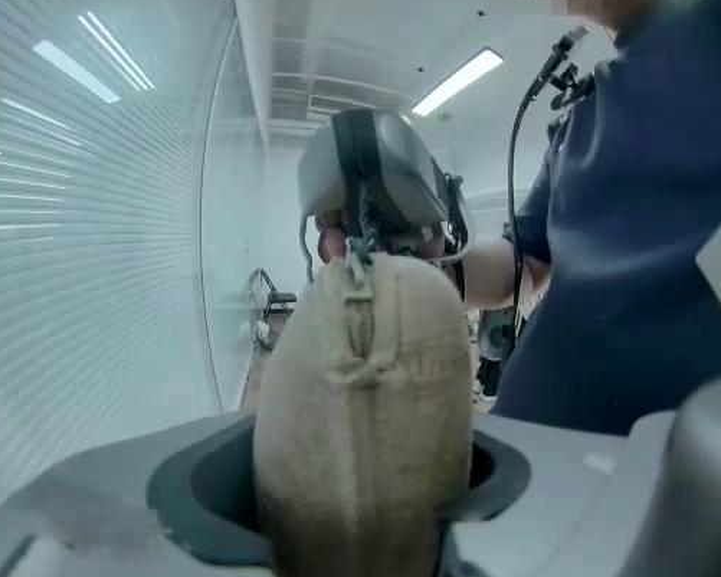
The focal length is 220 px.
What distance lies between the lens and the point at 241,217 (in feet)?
5.197

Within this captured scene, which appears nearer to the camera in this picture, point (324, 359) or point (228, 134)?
point (324, 359)

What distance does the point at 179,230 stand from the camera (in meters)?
0.604

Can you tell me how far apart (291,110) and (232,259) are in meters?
2.659

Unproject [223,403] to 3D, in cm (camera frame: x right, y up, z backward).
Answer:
(-76.8, -66.3, -100.4)

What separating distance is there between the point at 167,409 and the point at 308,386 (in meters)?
0.761

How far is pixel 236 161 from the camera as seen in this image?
1287 mm

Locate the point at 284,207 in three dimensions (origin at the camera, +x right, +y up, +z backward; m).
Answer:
(-1.121, 1.218, -3.013)

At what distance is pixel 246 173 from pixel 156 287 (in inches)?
63.71

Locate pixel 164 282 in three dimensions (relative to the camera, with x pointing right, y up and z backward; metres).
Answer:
(-0.602, 0.021, -0.519)

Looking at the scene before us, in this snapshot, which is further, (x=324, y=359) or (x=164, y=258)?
(x=164, y=258)

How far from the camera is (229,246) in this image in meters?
1.288

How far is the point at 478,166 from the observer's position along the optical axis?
2.909 m

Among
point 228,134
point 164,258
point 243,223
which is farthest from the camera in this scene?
point 243,223

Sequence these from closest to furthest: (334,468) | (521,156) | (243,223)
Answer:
1. (334,468)
2. (243,223)
3. (521,156)

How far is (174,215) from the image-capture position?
0.564m

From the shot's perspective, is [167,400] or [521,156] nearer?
[167,400]

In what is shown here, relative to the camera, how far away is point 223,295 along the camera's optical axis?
1.172m

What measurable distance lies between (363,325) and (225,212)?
4.726 ft

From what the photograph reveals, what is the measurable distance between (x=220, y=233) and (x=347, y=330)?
135.1 centimetres

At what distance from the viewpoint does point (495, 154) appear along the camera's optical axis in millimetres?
2604

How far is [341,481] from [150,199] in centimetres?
74.1

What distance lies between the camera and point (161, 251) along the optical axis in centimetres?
50.0
